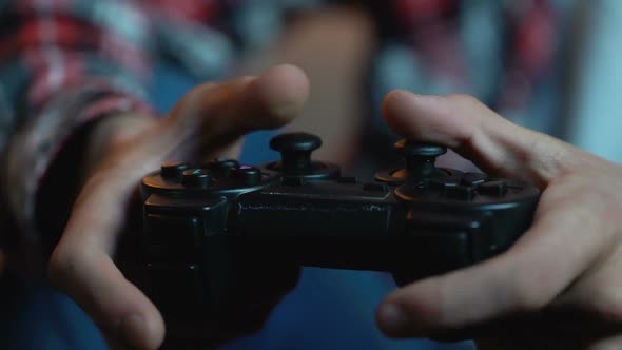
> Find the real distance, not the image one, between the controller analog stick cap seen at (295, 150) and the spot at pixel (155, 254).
7.4 cm
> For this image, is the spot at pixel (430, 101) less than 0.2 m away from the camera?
no
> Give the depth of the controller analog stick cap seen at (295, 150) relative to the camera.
39.0 cm
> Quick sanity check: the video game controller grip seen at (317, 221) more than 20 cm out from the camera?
yes
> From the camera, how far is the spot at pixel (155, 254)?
35.2 cm
